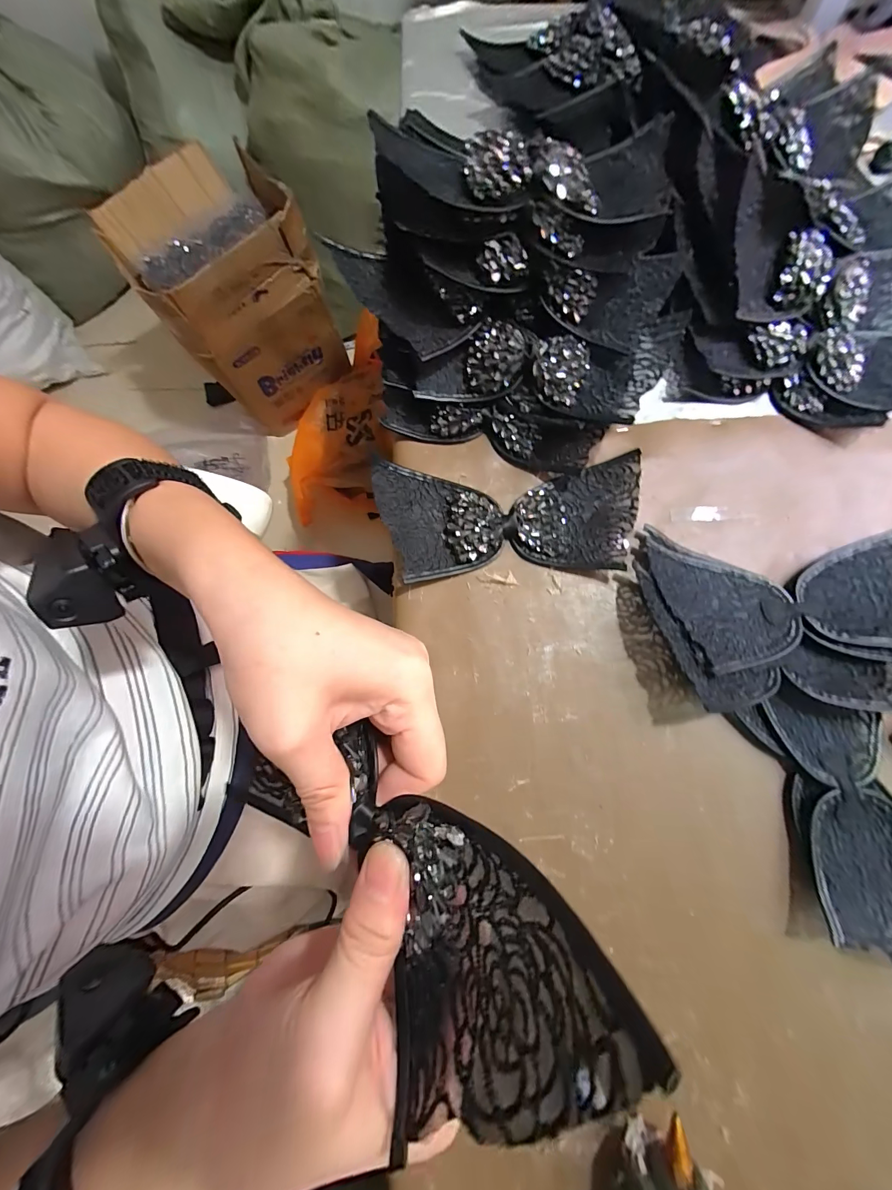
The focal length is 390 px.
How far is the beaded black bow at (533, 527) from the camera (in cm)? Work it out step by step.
Endpoints: (383, 523), (638, 512)
Physical size ≈ 19.7 cm
Apparent size = √((638 − 383)² + (523 − 512)²) = 255 px
Distance from the camera = focal length × physical size ÷ apparent size = 390 × 19.7 ÷ 255 = 30.1 cm
